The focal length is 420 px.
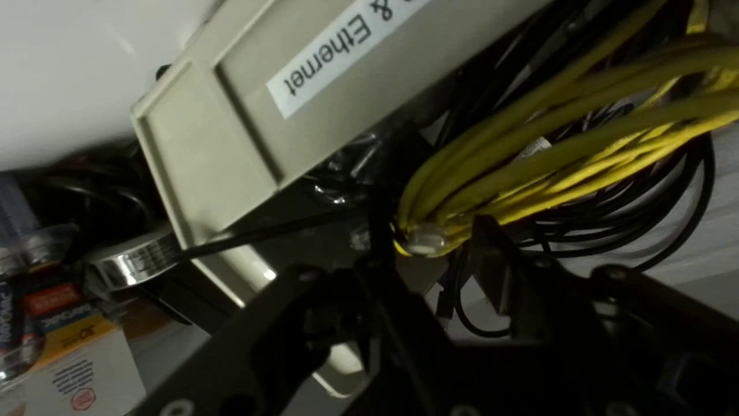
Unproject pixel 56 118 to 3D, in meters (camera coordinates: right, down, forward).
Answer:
(-0.147, -0.043, 0.199)

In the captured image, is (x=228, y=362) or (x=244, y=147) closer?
(x=228, y=362)

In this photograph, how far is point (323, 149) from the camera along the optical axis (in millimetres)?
123

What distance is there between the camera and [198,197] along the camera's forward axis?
150 millimetres

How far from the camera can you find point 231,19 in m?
0.127

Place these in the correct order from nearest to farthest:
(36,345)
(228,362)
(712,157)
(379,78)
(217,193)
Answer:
(228,362)
(379,78)
(217,193)
(36,345)
(712,157)

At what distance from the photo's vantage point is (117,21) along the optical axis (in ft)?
0.537

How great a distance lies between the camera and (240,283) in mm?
169

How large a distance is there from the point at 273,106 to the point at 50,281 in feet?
0.603

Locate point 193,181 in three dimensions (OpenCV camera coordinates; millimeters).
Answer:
(-62, -10, 149)

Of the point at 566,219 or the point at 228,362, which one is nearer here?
the point at 228,362

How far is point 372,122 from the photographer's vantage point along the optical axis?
11.5 cm

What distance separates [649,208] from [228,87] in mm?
326

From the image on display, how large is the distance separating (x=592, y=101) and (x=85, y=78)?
20.2cm

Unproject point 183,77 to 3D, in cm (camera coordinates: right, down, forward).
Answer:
(-6.2, -4.4, 14.1)

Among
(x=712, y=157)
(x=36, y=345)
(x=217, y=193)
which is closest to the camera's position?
(x=217, y=193)

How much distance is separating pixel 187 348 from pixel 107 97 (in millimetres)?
232

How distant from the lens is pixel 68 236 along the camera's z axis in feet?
0.731

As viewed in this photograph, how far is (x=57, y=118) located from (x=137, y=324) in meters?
0.192

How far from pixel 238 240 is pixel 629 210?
0.307 metres

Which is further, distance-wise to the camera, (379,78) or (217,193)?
(217,193)

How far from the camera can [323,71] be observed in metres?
0.118

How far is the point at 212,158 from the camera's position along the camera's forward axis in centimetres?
14.2
